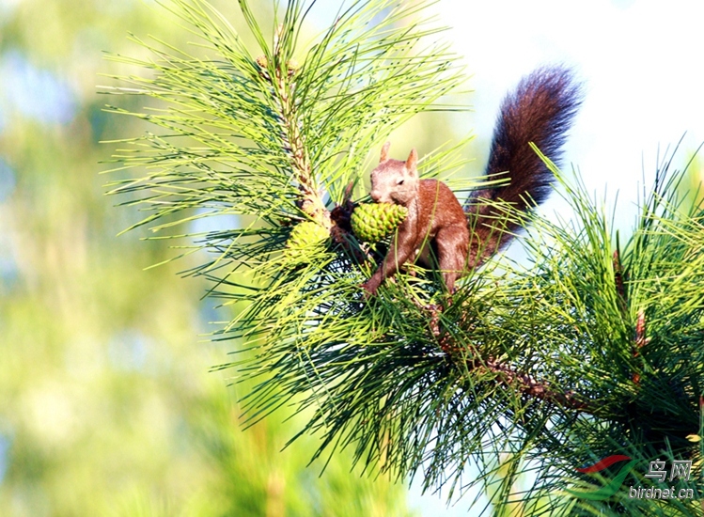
Prompt: How long is the green pine cone at (377,220) physically?
Response: 4.5 cm

Prompt: Estimate how far from the lens the squirrel at (480,211) is.
Response: 111.2 cm

